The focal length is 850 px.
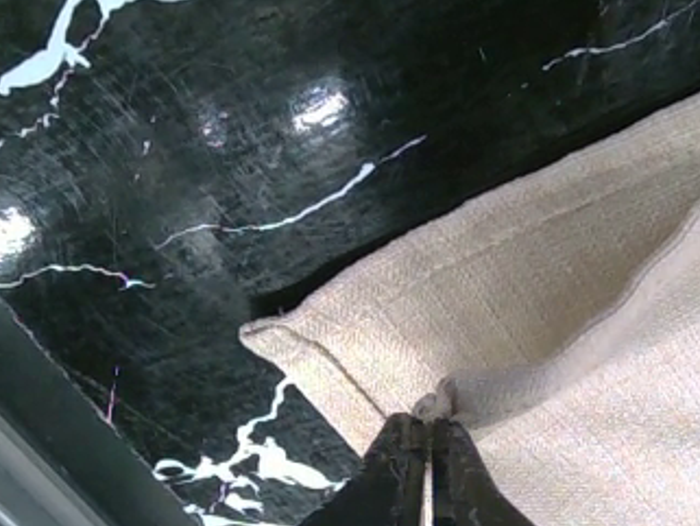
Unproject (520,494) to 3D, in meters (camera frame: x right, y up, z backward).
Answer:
(0.038, -0.052, -0.184)

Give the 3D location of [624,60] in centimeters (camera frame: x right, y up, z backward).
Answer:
(4.3, 3.2, -13.2)

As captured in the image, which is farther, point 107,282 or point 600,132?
point 107,282

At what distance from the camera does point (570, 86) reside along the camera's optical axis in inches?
5.33

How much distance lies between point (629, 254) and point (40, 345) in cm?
11.9

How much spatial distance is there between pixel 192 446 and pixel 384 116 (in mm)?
90

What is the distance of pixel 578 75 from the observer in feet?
0.440

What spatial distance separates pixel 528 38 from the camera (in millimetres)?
132

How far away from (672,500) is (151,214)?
0.125 m

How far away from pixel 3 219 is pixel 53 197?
12mm

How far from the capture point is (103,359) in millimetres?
180

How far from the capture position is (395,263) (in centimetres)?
15.7

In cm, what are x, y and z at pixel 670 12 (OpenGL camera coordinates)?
(4.9, 3.8, -12.7)

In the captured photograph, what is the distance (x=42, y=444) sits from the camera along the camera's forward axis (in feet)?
0.723

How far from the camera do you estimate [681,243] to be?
146mm

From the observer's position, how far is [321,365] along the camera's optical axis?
0.562ft

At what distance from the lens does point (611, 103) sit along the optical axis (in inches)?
5.35

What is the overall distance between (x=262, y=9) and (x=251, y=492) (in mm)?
111

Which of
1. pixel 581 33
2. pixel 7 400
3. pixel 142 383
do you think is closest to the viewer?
pixel 581 33

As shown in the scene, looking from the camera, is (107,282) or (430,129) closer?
(430,129)

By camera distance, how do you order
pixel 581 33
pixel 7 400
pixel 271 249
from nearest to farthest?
1. pixel 581 33
2. pixel 271 249
3. pixel 7 400

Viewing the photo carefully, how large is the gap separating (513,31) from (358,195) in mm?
39

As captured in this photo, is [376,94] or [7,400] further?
[7,400]
